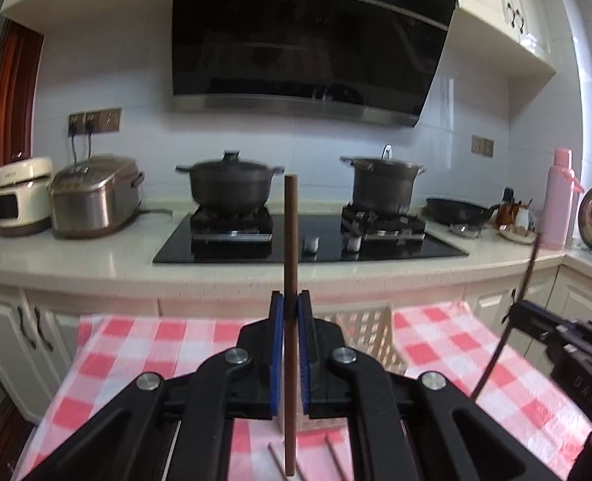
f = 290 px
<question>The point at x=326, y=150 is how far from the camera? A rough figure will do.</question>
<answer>The depth is 107 centimetres.</answer>
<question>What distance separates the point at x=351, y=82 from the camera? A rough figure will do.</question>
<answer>The point at x=351, y=82 sits about 85 centimetres away.</answer>
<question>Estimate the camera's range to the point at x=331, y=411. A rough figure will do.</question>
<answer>That's 7 centimetres.</answer>
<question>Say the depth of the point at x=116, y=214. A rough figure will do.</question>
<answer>The point at x=116, y=214 sits about 70 centimetres away.</answer>
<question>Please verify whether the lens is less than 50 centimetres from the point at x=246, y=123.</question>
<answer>Nope</answer>
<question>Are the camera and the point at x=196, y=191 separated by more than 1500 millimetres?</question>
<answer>Nope</answer>
